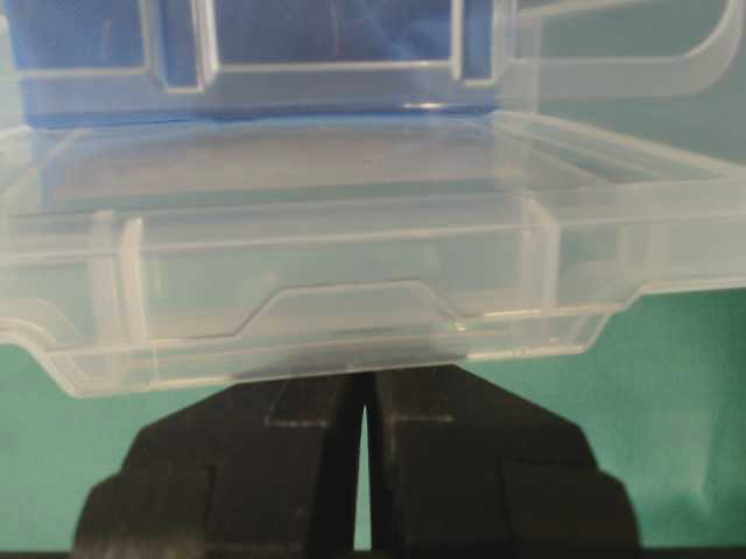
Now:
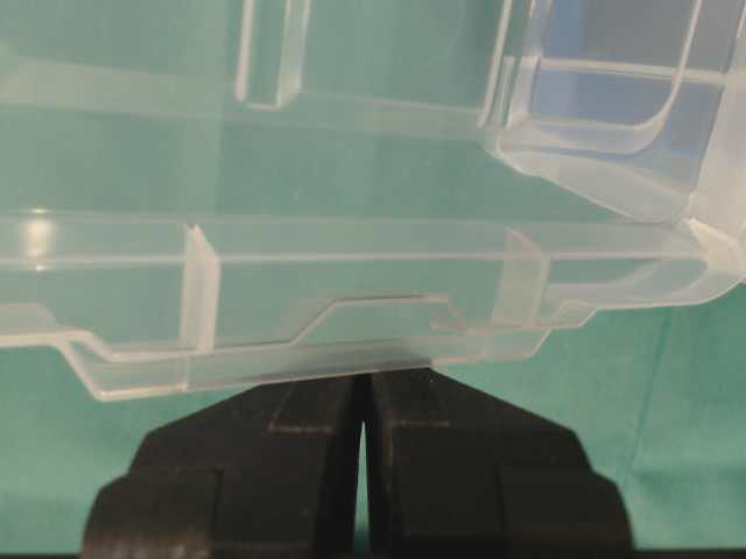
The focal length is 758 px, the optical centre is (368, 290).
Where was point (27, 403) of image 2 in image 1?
out of view
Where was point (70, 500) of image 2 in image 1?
out of view
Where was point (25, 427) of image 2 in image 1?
out of view
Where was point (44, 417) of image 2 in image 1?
out of view
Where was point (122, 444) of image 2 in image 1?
out of view
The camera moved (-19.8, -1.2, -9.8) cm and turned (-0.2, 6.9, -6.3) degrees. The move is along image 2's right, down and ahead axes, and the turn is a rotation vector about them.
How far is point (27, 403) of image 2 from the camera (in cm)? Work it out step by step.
In image 1: out of view, so can't triangulate
Depth ≈ 32.1 cm
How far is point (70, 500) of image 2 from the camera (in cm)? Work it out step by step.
In image 1: out of view, so can't triangulate
Depth ≈ 34.2 cm
